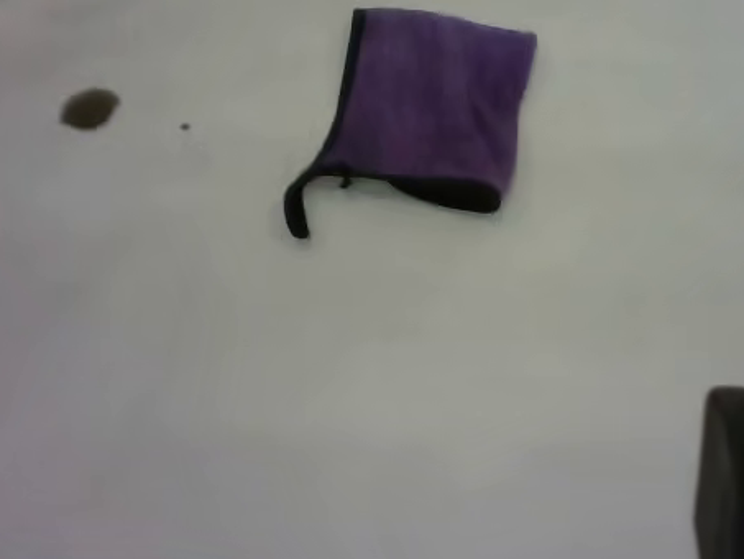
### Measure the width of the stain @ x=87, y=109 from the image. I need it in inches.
Approximately 1.2 inches.

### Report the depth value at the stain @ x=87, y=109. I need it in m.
Roughly 0.592 metres from the viewpoint.

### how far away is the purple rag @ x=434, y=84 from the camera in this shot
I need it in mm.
581 millimetres or so.

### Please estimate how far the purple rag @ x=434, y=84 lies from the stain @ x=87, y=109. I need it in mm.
Just about 205 millimetres.

